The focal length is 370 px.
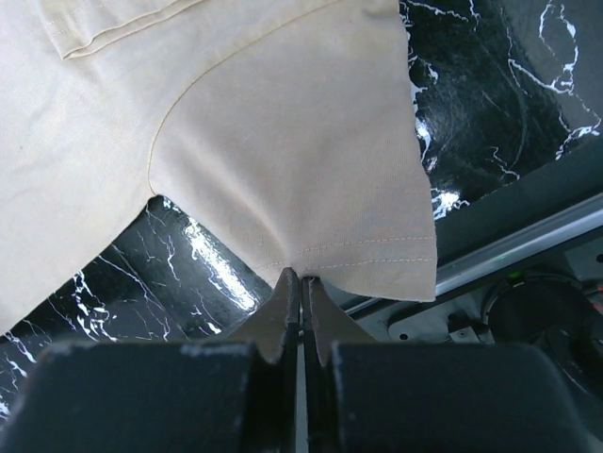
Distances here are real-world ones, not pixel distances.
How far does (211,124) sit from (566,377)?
0.786 feet

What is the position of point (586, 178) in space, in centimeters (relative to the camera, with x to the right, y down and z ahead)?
(17.6, -3.2, 22.8)

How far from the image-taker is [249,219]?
0.256 m

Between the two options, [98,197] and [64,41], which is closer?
[64,41]

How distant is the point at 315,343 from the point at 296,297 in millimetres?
34

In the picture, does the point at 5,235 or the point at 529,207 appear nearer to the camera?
the point at 529,207

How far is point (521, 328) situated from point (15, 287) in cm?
46.0

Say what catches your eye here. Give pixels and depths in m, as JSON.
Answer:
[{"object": "metal rail", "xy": [510, 249], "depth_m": 0.253}]

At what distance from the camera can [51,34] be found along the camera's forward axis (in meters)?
0.259

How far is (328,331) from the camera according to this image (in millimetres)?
86

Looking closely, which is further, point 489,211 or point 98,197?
point 98,197

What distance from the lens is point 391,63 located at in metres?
0.222

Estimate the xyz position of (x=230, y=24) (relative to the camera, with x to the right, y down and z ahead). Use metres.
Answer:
(-0.049, -0.134, 0.238)

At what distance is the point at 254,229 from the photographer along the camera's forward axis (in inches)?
10.07

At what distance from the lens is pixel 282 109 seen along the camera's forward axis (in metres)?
0.237

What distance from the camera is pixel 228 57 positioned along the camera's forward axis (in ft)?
0.794

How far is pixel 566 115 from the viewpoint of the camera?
216 millimetres

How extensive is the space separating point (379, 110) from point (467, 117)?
0.056 metres
